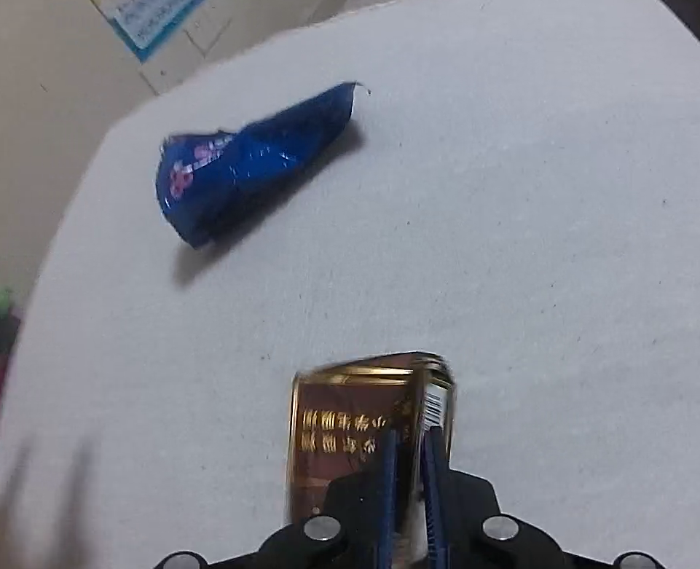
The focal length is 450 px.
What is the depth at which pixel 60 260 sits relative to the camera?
1.097 feet

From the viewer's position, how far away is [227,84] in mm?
344

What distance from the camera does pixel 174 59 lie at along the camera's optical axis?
81.8cm

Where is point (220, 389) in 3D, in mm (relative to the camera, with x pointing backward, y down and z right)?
(-190, 45, -59)

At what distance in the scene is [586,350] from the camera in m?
0.135

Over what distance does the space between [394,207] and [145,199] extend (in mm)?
206

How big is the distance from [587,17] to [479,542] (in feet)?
1.019

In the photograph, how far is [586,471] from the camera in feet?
0.380

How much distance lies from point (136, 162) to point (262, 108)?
0.443ft

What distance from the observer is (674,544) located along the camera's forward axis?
91 millimetres

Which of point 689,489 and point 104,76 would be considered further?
point 104,76

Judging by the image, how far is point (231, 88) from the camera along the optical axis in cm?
33.8

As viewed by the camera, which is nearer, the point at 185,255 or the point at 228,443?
the point at 228,443

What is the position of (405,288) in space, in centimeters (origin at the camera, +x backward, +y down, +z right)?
(-17.7, 0.2, 2.2)

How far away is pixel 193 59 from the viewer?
0.866 meters

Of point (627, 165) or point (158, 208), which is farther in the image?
point (158, 208)

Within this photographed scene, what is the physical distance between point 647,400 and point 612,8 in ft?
0.891

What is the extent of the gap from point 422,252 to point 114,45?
82.8cm

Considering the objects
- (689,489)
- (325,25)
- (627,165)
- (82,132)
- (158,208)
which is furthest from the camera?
(82,132)

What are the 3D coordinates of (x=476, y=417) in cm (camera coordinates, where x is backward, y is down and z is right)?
(-14.0, 4.4, 4.2)

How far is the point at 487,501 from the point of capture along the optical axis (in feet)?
0.269

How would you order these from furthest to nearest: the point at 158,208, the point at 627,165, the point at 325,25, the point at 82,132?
1. the point at 82,132
2. the point at 325,25
3. the point at 158,208
4. the point at 627,165

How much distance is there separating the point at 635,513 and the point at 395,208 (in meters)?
0.157
